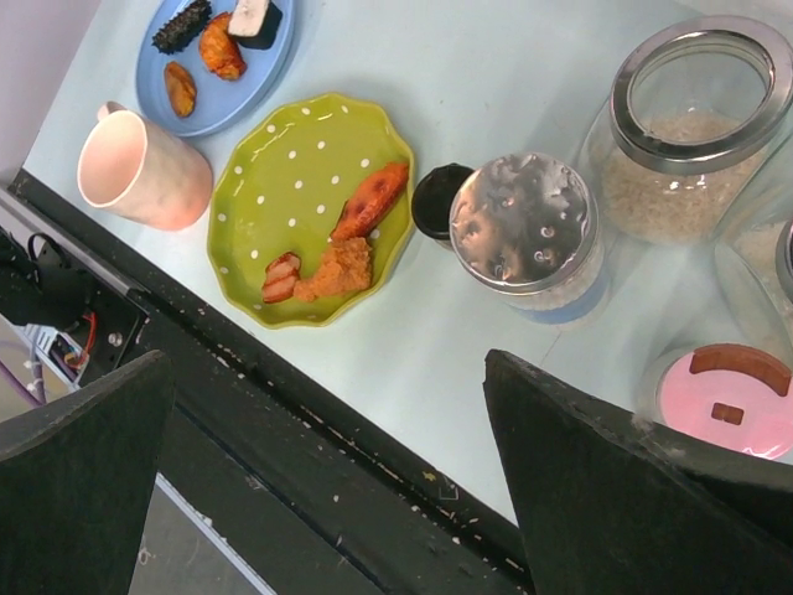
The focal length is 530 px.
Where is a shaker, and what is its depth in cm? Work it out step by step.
Location: (525, 229)
Endpoints: (455, 253), (599, 231)
Size in the image = sqrt((599 - 455)^2 + (253 - 231)^2) = 146 px
True size: about 5.6 cm
Depth = focal length * true size / size in the image = 530 * 5.6 / 146 = 20.3 cm
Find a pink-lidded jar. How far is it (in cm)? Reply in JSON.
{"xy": [732, 394], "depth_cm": 20.3}
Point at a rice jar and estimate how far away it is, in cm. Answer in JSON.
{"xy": [694, 124], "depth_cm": 23.0}
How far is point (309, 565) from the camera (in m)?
0.39
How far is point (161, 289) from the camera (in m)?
0.54
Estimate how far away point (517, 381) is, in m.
0.12
